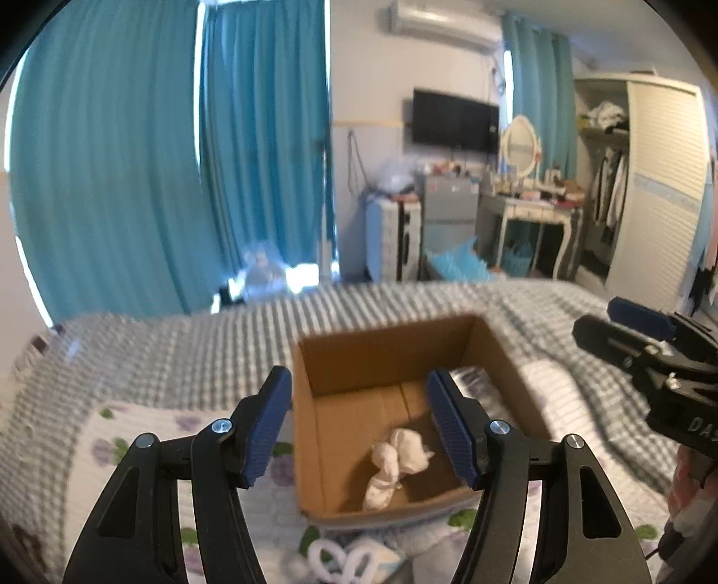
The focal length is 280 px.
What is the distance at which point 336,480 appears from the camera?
0.252 meters

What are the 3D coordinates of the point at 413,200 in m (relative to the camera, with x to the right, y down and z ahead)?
(0.345, -0.614, 1.567)

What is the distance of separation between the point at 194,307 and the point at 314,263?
989 millimetres

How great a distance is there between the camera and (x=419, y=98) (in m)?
1.500

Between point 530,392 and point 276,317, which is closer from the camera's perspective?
point 530,392

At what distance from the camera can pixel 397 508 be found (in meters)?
0.152

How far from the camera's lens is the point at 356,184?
1.862 metres

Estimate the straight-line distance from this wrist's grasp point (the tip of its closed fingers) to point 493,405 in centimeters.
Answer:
18.8

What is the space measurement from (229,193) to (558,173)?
2.785 meters

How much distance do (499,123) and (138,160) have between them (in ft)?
7.905

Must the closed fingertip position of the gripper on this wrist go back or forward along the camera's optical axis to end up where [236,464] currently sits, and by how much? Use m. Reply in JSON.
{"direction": "back", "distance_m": 0.070}

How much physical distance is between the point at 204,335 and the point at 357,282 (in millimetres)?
1649

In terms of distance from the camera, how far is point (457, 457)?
0.074 metres

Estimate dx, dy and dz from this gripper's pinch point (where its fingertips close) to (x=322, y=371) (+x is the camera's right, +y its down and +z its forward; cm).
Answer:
(-4.0, 4.7, 18.8)

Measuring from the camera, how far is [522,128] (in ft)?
5.259

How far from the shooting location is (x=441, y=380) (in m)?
0.103

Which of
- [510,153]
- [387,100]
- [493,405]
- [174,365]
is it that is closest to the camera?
[493,405]

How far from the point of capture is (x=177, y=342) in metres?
0.431

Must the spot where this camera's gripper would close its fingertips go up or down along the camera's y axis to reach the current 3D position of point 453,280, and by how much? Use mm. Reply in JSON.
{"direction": "up", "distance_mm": 149}

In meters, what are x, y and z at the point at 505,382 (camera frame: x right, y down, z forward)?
(0.156, 0.084, 0.251)

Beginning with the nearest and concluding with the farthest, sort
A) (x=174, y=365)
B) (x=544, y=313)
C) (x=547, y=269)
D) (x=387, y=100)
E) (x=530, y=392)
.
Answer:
(x=530, y=392) < (x=174, y=365) < (x=544, y=313) < (x=387, y=100) < (x=547, y=269)

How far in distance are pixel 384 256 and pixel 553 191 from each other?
4.984 feet

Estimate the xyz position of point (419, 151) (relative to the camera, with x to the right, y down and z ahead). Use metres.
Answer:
(0.460, -1.090, 1.754)

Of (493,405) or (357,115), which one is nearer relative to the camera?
(493,405)

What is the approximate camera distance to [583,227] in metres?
1.756

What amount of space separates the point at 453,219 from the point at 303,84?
1411 mm

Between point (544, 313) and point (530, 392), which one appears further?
point (544, 313)
